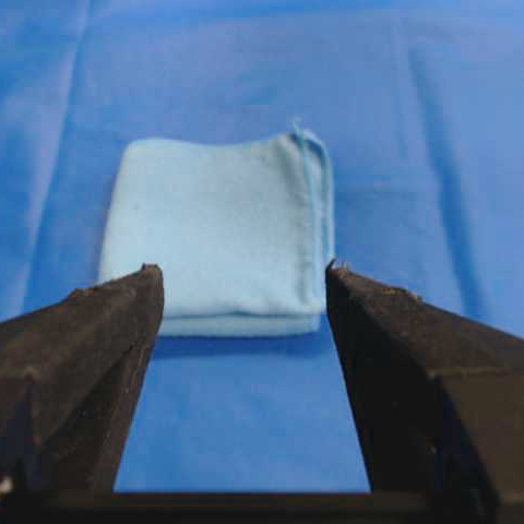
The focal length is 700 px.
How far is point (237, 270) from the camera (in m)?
0.433
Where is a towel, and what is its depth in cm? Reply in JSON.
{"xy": [219, 234], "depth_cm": 45.5}
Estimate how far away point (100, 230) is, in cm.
47.6
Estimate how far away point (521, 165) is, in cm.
46.3
